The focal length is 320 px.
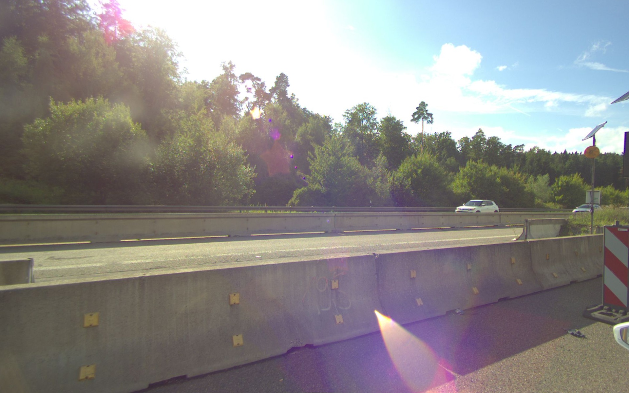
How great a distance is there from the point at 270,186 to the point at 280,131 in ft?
43.0

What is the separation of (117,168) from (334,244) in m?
18.3

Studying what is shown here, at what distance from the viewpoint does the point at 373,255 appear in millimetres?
7666

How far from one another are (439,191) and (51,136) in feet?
120

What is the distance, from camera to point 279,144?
51947 mm

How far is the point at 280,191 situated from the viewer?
40355 mm

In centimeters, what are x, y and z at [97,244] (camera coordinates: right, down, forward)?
(-569, 113, 838)

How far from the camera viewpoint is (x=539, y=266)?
17.9 ft

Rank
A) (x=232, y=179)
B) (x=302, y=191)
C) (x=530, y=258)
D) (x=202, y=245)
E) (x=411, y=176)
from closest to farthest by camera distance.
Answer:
(x=530, y=258) → (x=202, y=245) → (x=232, y=179) → (x=302, y=191) → (x=411, y=176)

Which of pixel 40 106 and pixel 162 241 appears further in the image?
pixel 40 106

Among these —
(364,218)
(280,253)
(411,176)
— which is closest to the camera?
(280,253)

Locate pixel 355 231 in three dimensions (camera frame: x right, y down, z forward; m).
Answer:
(1.52, 1.25, 12.81)

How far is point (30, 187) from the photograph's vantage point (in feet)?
82.0

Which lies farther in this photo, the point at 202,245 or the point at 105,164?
the point at 105,164

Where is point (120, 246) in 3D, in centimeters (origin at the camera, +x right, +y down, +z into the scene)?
(-501, 117, 821)

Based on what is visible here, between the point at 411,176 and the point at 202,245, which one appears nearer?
the point at 202,245

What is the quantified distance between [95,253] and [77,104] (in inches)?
692

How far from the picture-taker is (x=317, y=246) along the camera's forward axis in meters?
8.73

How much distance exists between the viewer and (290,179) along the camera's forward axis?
41.7 meters

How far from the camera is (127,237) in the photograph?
9755 millimetres

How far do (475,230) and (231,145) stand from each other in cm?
1936

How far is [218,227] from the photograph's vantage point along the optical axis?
11.1m

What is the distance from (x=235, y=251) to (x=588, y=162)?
1037 centimetres
